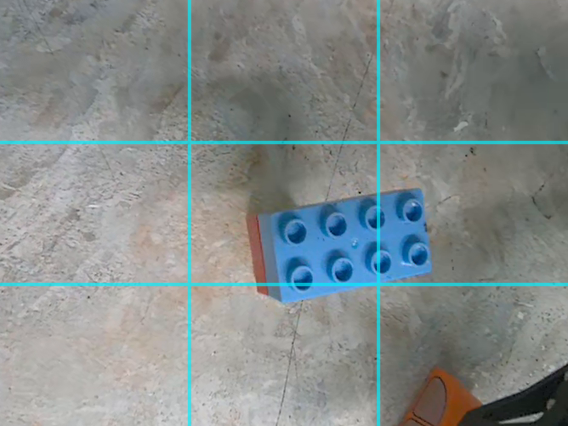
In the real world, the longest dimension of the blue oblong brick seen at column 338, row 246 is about 66 millimetres.
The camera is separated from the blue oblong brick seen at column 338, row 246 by 217 millimetres.
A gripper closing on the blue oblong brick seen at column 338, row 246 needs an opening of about 31 millimetres.
